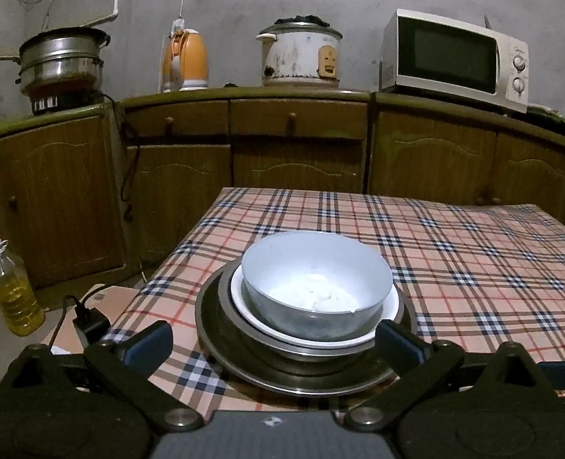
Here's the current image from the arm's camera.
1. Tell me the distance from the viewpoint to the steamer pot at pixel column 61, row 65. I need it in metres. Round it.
The steamer pot at pixel column 61, row 65 sits about 0.71 metres away.
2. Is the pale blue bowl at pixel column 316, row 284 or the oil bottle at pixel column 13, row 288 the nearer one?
The pale blue bowl is closer.
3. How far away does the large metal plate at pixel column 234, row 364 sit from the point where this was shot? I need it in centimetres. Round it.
Close to 22 centimetres.
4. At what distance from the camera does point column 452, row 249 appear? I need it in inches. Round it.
I'd say 18 inches.
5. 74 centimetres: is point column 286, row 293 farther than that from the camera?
No
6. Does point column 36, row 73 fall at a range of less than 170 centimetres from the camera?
Yes
